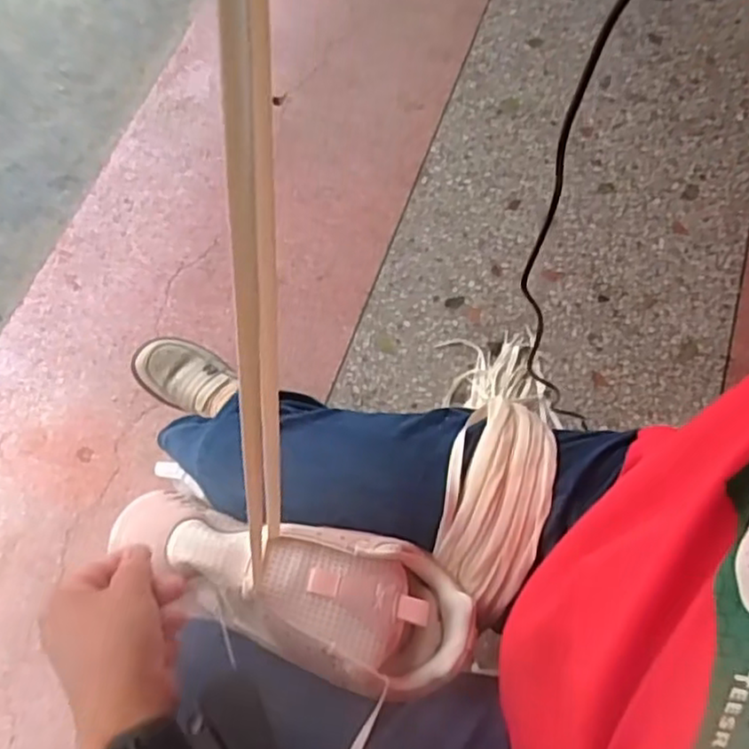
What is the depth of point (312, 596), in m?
0.45
